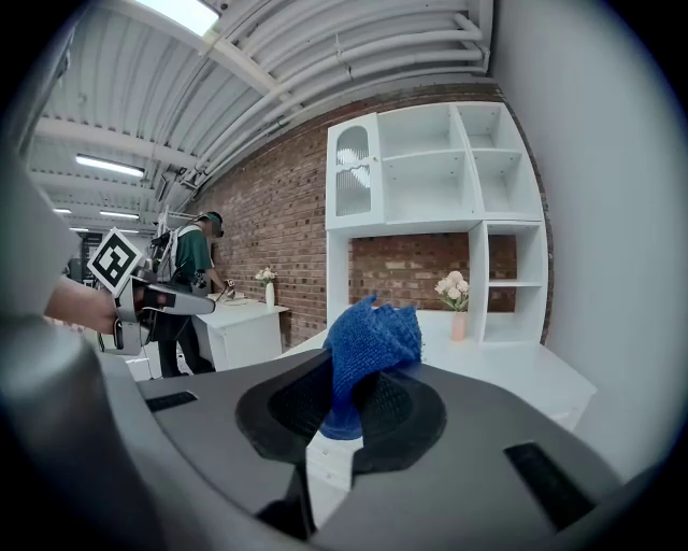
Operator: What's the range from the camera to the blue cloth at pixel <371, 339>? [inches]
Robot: It's about 2.9 inches away.
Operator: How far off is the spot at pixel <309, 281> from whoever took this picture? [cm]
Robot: Approximately 125.2 centimeters.
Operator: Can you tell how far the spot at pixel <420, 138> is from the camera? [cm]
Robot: That's 80.0 centimeters.
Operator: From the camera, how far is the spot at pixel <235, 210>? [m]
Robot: About 1.746 meters.
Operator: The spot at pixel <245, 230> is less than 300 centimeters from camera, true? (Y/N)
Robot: Y
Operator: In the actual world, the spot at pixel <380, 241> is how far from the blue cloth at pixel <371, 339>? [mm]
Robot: I get 985 millimeters.
